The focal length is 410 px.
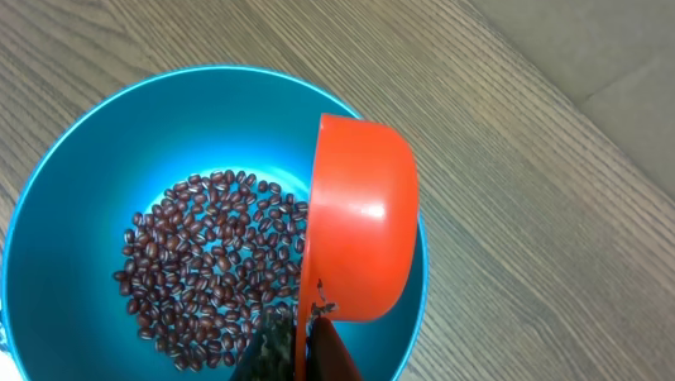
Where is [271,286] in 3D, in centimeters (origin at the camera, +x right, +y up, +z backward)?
(-3.6, -5.1, -21.7)

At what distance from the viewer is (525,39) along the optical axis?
1.164 ft

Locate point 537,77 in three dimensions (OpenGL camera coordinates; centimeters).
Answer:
(16.8, 9.5, -35.6)

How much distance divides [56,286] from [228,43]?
208mm

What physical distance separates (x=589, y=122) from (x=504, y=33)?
102mm

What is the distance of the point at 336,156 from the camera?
10.6cm

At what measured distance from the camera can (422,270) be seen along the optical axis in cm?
17.5

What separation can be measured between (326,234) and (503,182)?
9.93 inches

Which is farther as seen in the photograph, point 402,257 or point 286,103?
point 286,103

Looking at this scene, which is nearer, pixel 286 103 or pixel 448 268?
pixel 286 103

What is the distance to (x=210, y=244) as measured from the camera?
0.715ft

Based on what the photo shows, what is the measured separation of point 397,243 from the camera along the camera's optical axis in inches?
4.18

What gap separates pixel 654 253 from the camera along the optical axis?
0.33m

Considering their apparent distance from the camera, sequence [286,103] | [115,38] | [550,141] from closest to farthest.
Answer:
[286,103], [115,38], [550,141]

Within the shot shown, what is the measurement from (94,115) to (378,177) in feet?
0.43

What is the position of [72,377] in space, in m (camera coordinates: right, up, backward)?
(-0.104, -0.073, -0.153)

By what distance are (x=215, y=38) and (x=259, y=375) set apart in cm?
29.0

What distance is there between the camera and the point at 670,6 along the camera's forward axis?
0.27 metres

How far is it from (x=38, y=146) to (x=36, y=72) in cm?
5.5

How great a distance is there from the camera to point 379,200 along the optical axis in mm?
104

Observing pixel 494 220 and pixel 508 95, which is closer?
pixel 494 220

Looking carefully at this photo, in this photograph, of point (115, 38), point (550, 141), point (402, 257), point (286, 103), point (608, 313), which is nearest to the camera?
point (402, 257)

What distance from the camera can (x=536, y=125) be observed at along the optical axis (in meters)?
0.34
